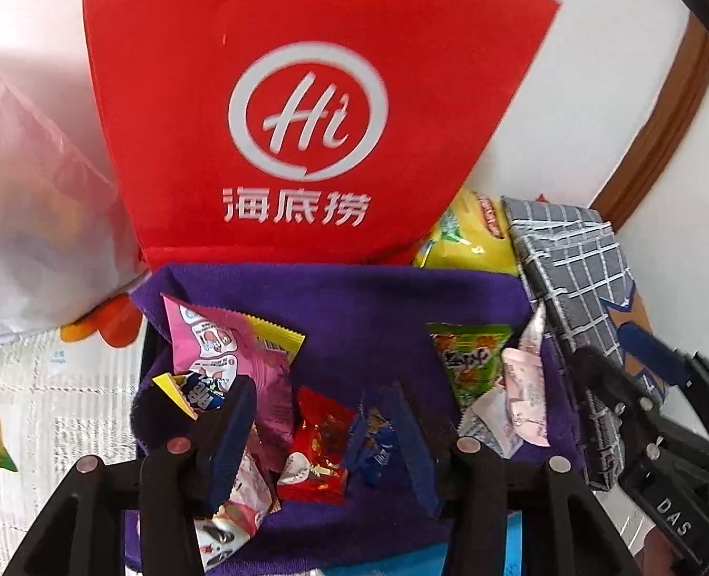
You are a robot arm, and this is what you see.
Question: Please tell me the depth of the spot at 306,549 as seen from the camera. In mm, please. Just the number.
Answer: 145

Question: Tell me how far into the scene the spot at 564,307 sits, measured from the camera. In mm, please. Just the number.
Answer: 268

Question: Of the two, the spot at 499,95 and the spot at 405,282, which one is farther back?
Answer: spot at 405,282

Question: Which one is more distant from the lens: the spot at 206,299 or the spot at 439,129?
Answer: spot at 206,299

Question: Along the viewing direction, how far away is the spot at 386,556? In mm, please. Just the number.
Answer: 136

